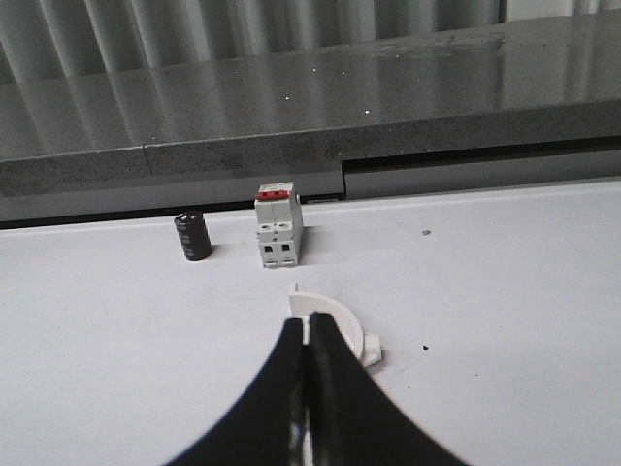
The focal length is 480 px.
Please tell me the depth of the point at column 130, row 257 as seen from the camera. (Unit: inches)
Approx. 21.0 in.
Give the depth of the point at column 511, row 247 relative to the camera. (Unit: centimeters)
Approx. 45.4 cm.
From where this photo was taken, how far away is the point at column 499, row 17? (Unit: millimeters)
Approx. 1007 mm.
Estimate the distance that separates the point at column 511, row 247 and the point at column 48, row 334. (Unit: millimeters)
Approx. 432 mm.
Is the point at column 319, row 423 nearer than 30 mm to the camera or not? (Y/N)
N.
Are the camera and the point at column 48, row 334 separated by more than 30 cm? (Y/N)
Y.
